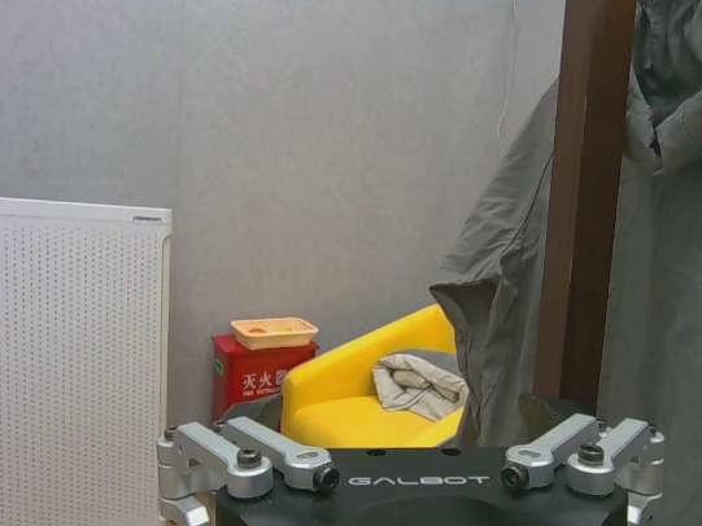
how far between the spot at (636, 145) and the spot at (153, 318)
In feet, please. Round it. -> 4
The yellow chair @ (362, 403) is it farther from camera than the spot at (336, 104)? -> no
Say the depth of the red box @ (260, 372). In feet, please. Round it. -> 6
